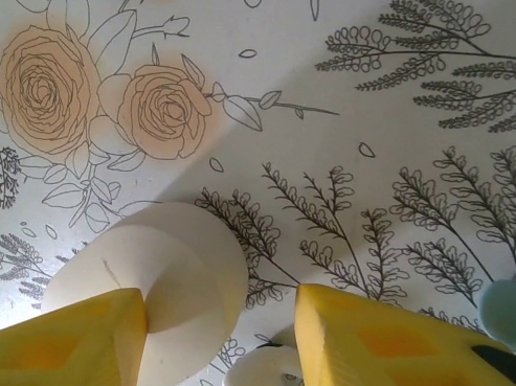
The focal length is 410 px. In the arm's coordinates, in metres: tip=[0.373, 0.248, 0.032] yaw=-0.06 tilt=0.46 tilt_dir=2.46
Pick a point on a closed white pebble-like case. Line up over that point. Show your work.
Closed white pebble-like case: at (175, 276)
Going straight down, the gripper lands at: (222, 300)
Error right in the picture ≈ -0.011 m
Error up in the picture ≈ 0.005 m
Picture right, in the arm's axes = (cos(yaw), sin(yaw)) = (cos(-0.06), sin(-0.06)) = (0.998, -0.060)
Picture up, in the arm's axes = (-sin(yaw), cos(yaw)) = (0.060, 0.998)
Move = error right × picture right + error up × picture up = -0.011 × (0.998, -0.060) + 0.005 × (0.060, 0.998) = (-0.011, 0.006) m
Target = tip + move = (0.373, 0.248) + (-0.011, 0.006) = (0.362, 0.254) m
Length of the move = √((-0.011)² + 0.006²) = 0.013 m
Lined up before moving (within 0.02 m)? 0.013 < 0.02, so yes
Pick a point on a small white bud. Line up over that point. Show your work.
Small white bud: at (255, 377)
Going straight down, the gripper lands at: (222, 300)
Error right in the picture ≈ 0.006 m
Error up in the picture ≈ -0.027 m
Picture right, in the arm's axes = (cos(yaw), sin(yaw)) = (cos(-0.06), sin(-0.06)) = (0.998, -0.060)
Picture up, in the arm's axes = (-sin(yaw), cos(yaw)) = (0.060, 0.998)
Move = error right × picture right + error up × picture up = 0.006 × (0.998, -0.060) + (-0.027) × (0.060, 0.998) = (0.004, -0.027) m
Target = tip + move = (0.373, 0.248) + (0.004, -0.027) = (0.377, 0.221) m
Length of the move = √(0.004² + (-0.027)²) = 0.027 m
Lined up before moving (within 0.02 m)? 0.027 ≥ 0.02, so no
